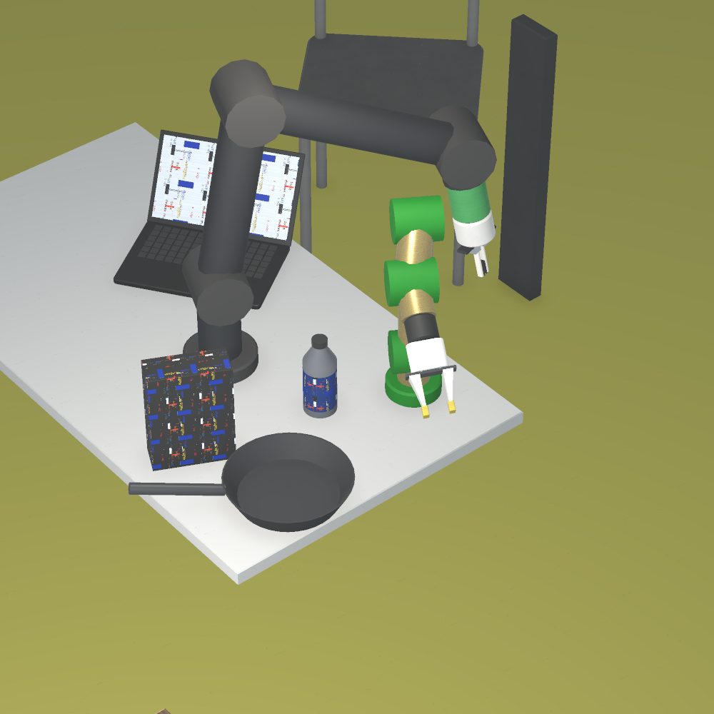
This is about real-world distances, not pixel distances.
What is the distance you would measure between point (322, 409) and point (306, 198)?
4.773 ft

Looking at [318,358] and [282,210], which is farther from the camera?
[282,210]

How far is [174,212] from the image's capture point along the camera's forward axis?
495.8cm

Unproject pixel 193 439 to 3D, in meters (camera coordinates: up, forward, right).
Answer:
(-0.150, 4.377, -0.297)

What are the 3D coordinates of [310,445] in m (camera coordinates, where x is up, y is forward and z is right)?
(-0.163, 4.414, -0.084)

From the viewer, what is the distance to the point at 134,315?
475.2cm

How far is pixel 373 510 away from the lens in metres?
5.38

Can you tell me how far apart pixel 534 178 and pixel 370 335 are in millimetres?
1154

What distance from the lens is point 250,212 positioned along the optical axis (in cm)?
439.7

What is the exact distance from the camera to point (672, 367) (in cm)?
576.5

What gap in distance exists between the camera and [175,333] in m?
4.71

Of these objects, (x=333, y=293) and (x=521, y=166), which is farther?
(x=521, y=166)

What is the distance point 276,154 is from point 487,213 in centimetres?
53.7

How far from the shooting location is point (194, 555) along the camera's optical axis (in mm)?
5271

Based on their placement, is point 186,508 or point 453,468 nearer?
point 186,508

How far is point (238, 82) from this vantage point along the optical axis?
4240 mm

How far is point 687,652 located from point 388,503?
770 mm
